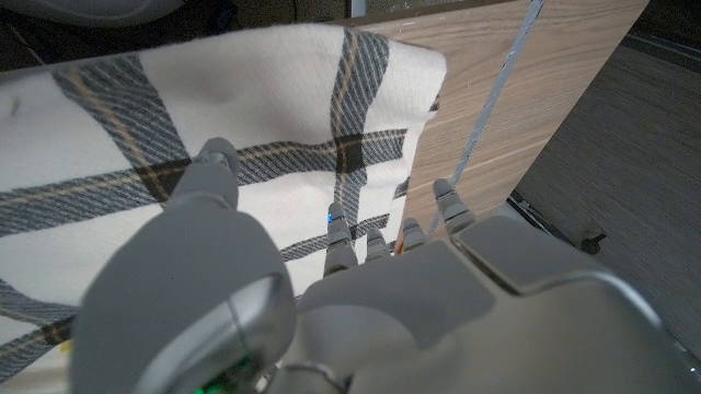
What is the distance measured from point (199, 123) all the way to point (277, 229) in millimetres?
149

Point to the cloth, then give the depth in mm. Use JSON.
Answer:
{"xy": [164, 109], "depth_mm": 161}

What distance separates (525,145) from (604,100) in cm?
110.2

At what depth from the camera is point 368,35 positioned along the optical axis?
0.577 ft

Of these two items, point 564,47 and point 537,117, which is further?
point 537,117

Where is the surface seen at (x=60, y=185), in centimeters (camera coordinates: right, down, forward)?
(-19.5, -1.1, 16.7)

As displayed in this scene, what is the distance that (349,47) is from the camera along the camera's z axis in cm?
17.6

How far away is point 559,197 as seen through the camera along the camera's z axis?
4.475 ft

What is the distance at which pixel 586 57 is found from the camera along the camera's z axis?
0.320 m

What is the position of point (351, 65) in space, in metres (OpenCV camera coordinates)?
(0.005, -0.097, 0.186)

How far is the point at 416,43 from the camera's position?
0.208 metres

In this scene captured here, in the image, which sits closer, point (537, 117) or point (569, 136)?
point (537, 117)

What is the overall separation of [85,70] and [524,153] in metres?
0.556

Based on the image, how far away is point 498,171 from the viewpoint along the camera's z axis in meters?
0.453

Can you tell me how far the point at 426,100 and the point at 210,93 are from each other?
186 mm

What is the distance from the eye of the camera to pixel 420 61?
0.675ft

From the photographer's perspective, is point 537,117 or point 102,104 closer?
point 102,104

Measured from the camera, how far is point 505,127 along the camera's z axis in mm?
355
